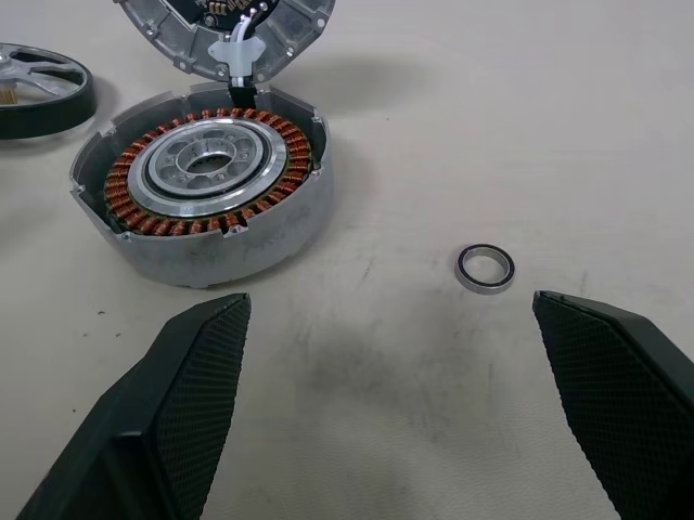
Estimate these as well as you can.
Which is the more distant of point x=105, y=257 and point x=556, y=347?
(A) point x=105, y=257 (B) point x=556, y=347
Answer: (A)
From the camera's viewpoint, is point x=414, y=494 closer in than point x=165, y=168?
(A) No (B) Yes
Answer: (B)
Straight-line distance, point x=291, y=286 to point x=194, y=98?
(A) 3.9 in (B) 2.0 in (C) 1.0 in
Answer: (A)
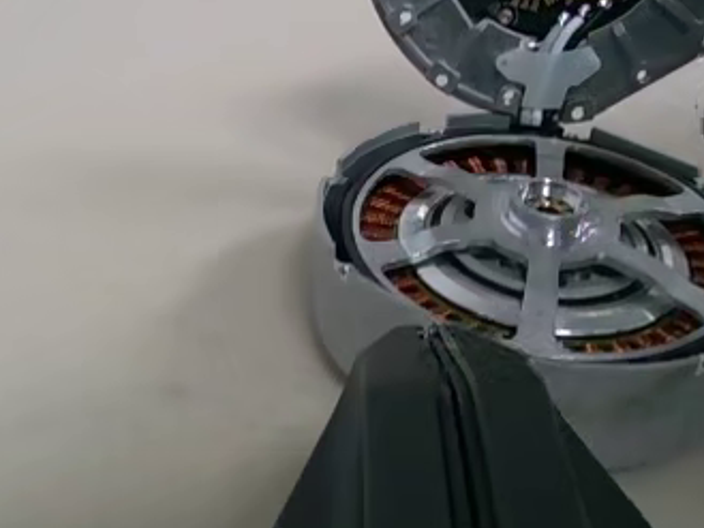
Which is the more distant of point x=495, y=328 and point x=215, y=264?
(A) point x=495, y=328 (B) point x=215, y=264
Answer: (B)
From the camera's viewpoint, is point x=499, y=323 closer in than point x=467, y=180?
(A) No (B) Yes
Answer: (B)
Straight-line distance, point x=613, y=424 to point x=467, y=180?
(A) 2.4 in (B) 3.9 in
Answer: (A)
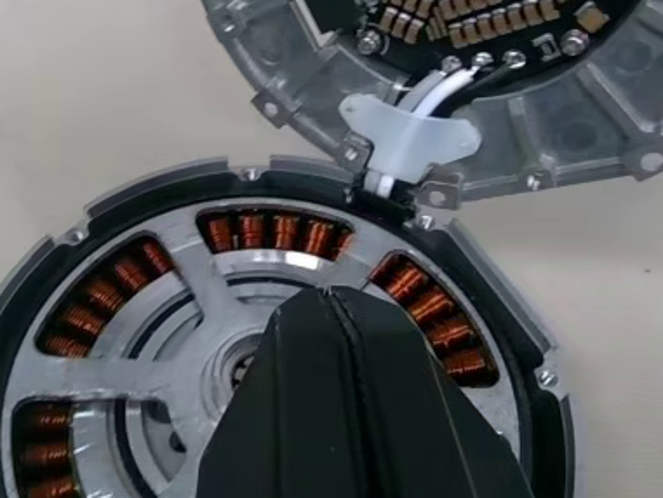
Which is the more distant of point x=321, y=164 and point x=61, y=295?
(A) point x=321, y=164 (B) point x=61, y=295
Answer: (A)
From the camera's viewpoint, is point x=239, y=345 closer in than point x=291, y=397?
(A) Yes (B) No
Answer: (B)
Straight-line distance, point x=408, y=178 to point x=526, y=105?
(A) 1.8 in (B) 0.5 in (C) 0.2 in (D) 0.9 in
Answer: (D)
